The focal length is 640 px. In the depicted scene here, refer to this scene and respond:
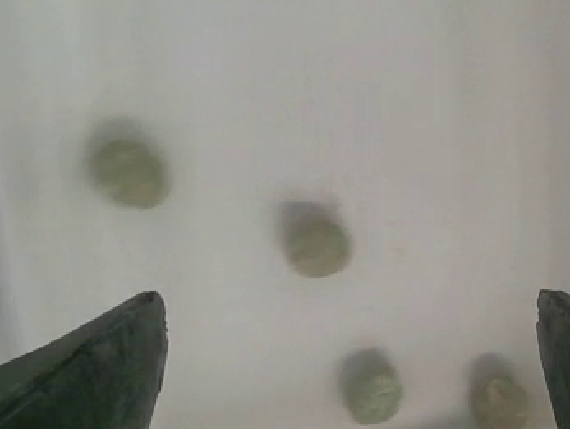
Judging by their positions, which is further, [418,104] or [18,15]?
[418,104]

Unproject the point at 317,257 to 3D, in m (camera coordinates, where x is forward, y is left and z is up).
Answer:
(0.319, -0.017, -0.021)

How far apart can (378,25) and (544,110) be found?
0.332 ft

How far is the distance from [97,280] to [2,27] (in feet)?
0.41

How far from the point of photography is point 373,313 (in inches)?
13.59

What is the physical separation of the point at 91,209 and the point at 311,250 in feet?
0.35

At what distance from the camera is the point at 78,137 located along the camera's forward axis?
0.32m

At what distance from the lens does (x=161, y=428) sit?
339 millimetres

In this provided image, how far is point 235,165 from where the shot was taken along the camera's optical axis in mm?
327

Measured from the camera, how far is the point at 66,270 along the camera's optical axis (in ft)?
1.06

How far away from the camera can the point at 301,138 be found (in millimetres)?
329

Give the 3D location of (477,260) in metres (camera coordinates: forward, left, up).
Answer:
(0.348, -0.108, -0.026)

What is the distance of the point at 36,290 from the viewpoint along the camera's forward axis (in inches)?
12.73

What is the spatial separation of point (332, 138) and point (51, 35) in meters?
0.14

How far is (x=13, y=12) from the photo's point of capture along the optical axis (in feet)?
1.01

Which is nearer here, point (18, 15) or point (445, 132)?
point (18, 15)

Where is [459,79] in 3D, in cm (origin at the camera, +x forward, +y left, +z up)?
(33.5, -9.3, 7.2)

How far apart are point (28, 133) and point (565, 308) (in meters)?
0.27

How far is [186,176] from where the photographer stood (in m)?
0.33

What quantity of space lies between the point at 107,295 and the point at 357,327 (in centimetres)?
13.0
